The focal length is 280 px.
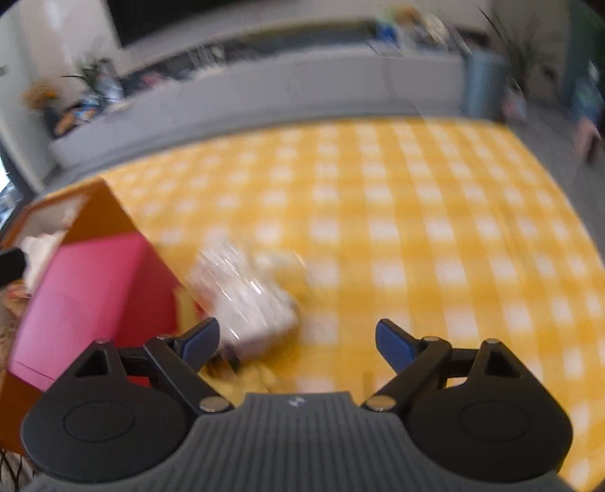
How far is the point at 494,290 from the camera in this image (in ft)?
0.70

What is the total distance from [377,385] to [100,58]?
230.1 cm

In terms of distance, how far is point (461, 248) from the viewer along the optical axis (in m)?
0.25

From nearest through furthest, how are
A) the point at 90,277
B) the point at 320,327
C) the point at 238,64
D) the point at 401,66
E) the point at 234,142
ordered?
the point at 90,277
the point at 320,327
the point at 234,142
the point at 401,66
the point at 238,64

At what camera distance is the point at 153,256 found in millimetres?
161

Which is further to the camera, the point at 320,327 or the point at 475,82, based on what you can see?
the point at 475,82

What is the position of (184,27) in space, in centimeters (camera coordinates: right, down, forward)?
(-68.9, -135.6, 116.9)

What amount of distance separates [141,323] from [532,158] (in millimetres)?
544

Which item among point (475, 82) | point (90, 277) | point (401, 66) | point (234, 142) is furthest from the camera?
point (401, 66)

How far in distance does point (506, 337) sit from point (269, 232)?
25.5 centimetres

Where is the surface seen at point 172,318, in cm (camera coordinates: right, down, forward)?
(-8.7, 4.3, 17.5)

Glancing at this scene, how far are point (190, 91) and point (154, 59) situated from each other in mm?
462

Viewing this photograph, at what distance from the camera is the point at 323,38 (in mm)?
1267

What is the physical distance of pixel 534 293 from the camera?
0.661 ft

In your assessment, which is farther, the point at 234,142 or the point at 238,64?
the point at 238,64

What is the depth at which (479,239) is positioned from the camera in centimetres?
25.0

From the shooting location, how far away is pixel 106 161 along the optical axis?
4.930ft

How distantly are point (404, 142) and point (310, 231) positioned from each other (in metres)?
0.22

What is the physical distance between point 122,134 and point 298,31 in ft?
4.30

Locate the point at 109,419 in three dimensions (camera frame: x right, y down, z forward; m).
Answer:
(-0.041, 0.036, 0.043)

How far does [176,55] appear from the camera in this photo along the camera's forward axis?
1316 millimetres

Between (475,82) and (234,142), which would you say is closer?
(234,142)

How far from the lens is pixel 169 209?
1.160ft
